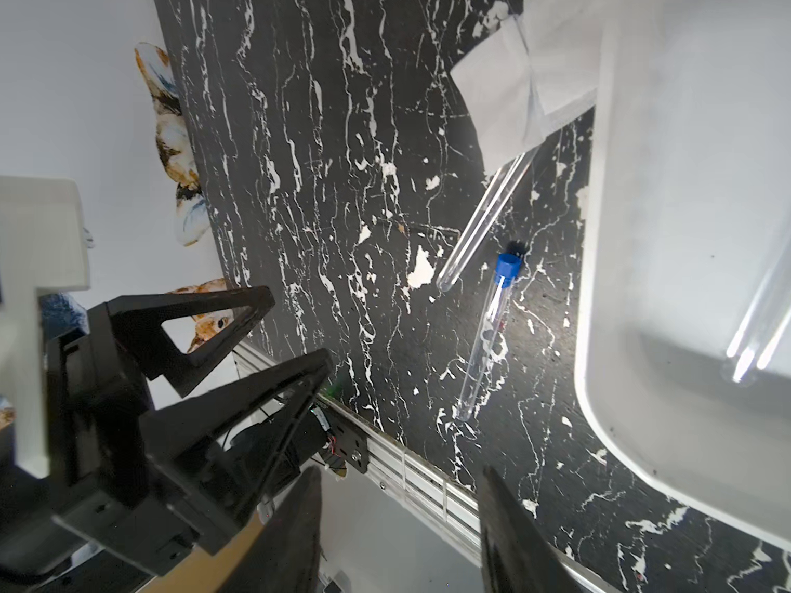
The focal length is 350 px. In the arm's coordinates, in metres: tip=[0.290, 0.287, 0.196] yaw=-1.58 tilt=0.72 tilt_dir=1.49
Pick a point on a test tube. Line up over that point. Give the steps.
Test tube: pixel (507, 264)
Going straight down, the gripper lands at: (594, 277)
Error right in the image ≈ -0.053 m
Error up in the image ≈ -0.001 m
Image right, in the arm's axes = (cos(yaw), sin(yaw)) = (cos(-1.58), sin(-1.58)) = (-0.009, -1.000)
Image up, in the arm's axes = (-sin(yaw), cos(yaw)) = (1.000, -0.009)
Move = error right · image right + error up · image up = -0.053 · (-0.009, -1.000) + (-0.001) · (1.000, -0.009) = (-0.001, 0.053) m
New position = tip + move = (0.290, 0.287) + (-0.001, 0.053) = (0.289, 0.340) m
Length of the move = √((-0.001)² + 0.053²) = 0.053 m
Already lined up (within 0.02 m)? 0.053 ≥ 0.02, so no
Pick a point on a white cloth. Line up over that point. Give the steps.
White cloth: pixel (528, 76)
Going straight down, the gripper lands at: (594, 277)
Error right in the image ≈ -0.057 m
Error up in the image ≈ 0.106 m
Image right, in the arm's axes = (cos(yaw), sin(yaw)) = (cos(-1.58), sin(-1.58)) = (-0.009, -1.000)
Image up, in the arm's axes = (-sin(yaw), cos(yaw)) = (1.000, -0.009)
Move = error right · image right + error up · image up = -0.057 · (-0.009, -1.000) + 0.106 · (1.000, -0.009) = (0.107, 0.056) m
New position = tip + move = (0.290, 0.287) + (0.107, 0.056) = (0.397, 0.343) m
Length of the move = √(0.107² + 0.056²) = 0.121 m
Already lined up (within 0.02 m)? 0.121 ≥ 0.02, so no
